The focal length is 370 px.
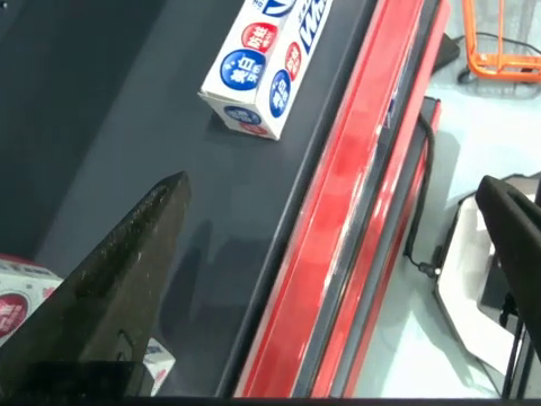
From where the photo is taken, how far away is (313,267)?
8.55 inches

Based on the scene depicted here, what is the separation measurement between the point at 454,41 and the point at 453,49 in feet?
0.123

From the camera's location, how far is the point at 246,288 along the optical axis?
0.672 feet

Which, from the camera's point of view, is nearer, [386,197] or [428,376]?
[386,197]

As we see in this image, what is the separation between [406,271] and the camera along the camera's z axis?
3.247 ft

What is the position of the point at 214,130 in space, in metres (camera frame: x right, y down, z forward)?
(-0.035, -0.047, 0.242)

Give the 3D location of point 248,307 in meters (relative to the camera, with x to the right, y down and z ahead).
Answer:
(-0.011, 0.056, 0.201)

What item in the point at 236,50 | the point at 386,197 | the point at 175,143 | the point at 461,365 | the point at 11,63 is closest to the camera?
the point at 236,50

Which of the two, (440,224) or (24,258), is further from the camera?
(440,224)

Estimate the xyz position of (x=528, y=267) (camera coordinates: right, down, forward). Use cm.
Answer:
(6.8, 1.7, 9.1)

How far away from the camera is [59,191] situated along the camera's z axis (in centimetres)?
26.5

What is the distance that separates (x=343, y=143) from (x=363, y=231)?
0.412 meters

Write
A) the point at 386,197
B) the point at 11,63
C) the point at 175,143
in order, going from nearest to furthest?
1. the point at 175,143
2. the point at 11,63
3. the point at 386,197

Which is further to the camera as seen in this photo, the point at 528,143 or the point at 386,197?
the point at 528,143

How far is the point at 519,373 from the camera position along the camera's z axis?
0.279 meters

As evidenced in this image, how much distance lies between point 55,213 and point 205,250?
0.115m

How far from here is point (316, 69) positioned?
0.234 m

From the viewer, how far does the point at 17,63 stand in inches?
12.41

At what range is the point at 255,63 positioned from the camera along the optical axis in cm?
19.7

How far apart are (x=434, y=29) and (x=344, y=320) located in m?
0.563

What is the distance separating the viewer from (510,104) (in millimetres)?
1064

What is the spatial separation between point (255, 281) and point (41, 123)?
20.8 cm

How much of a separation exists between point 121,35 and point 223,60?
0.451ft
